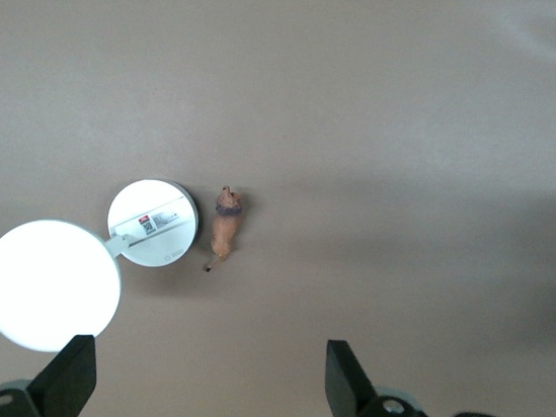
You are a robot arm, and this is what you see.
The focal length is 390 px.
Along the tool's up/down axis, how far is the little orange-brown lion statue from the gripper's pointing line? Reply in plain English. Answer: In the gripper frame, the little orange-brown lion statue's up/down displacement from the approach line is 2.5 centimeters up.
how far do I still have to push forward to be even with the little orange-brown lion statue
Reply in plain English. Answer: The remaining forward travel before the fingers are even with the little orange-brown lion statue is 33.1 centimeters.
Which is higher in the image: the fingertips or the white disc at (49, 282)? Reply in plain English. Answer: The white disc at (49, 282) is higher in the image.
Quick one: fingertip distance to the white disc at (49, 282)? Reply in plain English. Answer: The distance from the fingertips to the white disc at (49, 282) is 23.1 centimeters.
